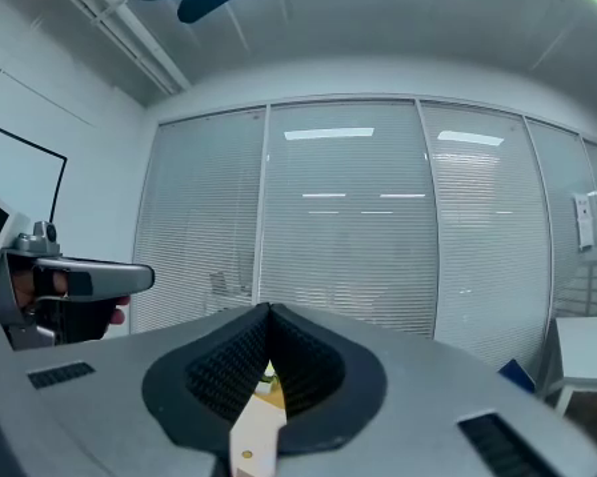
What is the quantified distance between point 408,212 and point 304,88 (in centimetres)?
118.7

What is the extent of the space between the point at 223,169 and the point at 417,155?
4.543ft

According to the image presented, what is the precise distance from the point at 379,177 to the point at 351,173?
18.2 cm

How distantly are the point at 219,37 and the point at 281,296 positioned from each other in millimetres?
2494

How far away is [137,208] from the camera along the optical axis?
1431 millimetres

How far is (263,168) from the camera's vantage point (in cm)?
130.5

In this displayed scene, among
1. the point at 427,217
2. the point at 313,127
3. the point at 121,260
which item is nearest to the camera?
the point at 427,217

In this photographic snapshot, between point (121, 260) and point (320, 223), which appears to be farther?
point (121, 260)

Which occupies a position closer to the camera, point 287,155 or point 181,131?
point 287,155

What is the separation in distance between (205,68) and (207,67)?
2.0 centimetres

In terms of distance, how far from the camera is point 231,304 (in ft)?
4.318

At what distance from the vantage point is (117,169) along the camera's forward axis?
134.3 centimetres

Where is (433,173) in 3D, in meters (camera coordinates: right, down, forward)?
(0.904, -0.388, 1.183)

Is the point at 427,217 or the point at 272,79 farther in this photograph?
the point at 272,79

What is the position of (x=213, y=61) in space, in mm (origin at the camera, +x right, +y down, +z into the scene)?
(-812, -1764, 1425)

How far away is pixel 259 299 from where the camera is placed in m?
1.282

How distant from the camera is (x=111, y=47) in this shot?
0.867m

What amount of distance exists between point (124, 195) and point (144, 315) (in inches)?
44.46

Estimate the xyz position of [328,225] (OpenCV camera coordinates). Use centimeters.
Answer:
(18.6, -7.6, 125.2)

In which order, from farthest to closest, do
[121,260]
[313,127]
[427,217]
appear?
[121,260], [313,127], [427,217]

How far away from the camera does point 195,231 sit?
137.0 centimetres

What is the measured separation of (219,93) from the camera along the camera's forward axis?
4.577 feet

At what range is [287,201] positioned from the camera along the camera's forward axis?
1289 mm
